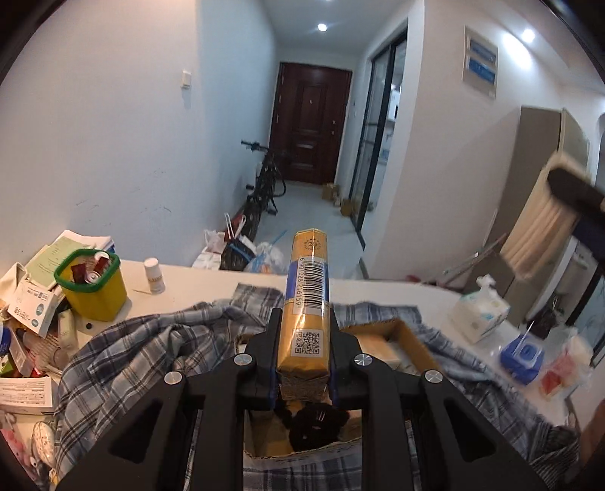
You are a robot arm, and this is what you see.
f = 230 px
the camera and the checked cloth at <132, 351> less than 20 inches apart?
yes

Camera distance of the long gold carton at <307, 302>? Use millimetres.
95 millimetres from the camera.

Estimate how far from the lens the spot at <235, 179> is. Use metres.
2.173 metres from the camera.

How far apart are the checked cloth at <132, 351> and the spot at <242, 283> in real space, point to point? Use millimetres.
253 millimetres

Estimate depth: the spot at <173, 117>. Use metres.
I'd say 0.852 metres.

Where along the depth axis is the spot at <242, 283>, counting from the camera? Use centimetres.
Maybe 44.7 centimetres.

